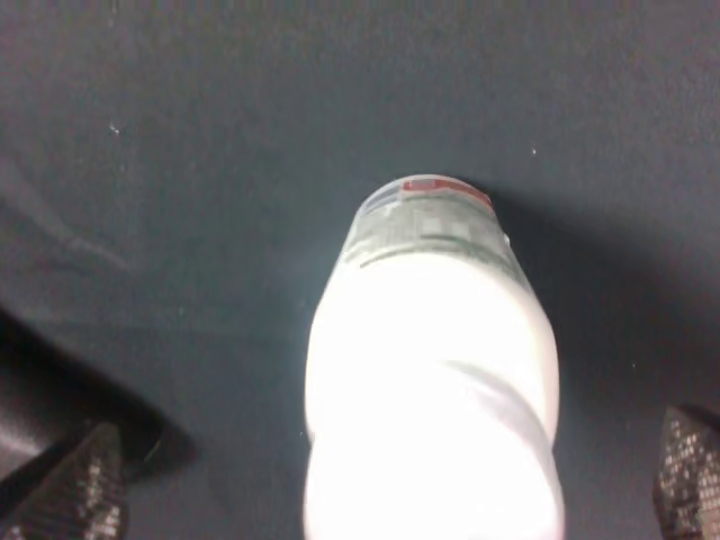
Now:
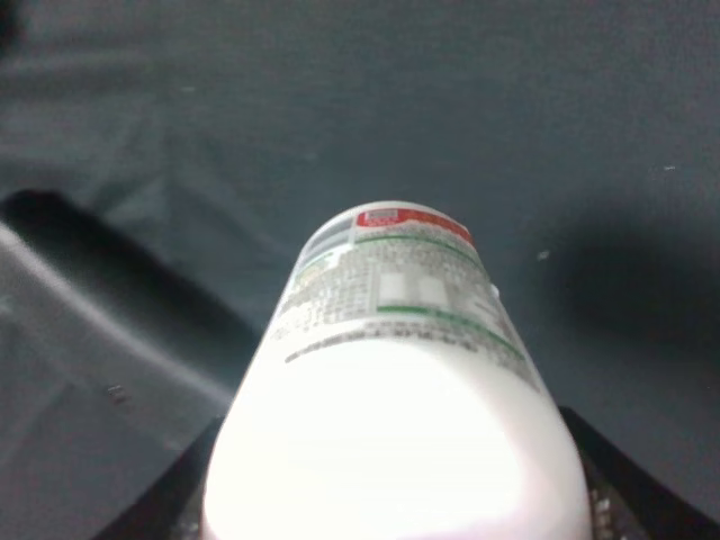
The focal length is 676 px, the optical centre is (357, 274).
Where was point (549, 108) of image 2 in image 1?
[397, 77]
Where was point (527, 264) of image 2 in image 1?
hidden
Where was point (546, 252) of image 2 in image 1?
hidden
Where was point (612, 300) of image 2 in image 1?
hidden
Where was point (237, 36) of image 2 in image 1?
out of view
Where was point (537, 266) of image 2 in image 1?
hidden
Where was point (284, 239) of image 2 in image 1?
[84, 232]
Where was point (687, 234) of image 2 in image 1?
[551, 225]
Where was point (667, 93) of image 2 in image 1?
[529, 62]
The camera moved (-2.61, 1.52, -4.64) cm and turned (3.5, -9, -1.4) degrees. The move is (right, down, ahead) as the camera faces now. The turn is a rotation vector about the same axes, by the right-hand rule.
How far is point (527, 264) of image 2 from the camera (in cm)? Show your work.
Match in image 1: hidden, so can't triangulate
Estimated depth ≈ 29.2 cm
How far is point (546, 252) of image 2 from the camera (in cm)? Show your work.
Match in image 1: hidden, so can't triangulate
Estimated depth ≈ 28.9 cm
